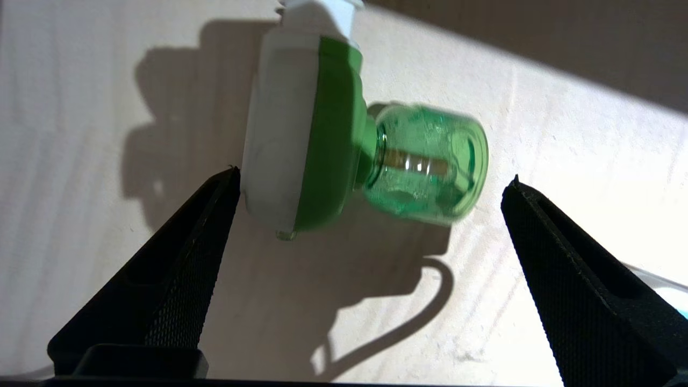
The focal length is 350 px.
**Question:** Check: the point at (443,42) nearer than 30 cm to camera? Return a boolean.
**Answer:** true

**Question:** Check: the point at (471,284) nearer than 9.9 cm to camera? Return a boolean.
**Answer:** false

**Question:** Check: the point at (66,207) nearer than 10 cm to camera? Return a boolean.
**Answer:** false

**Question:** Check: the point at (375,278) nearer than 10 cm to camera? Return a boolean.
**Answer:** false

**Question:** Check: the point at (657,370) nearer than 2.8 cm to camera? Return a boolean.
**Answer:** false

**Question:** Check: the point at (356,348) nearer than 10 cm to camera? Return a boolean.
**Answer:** false

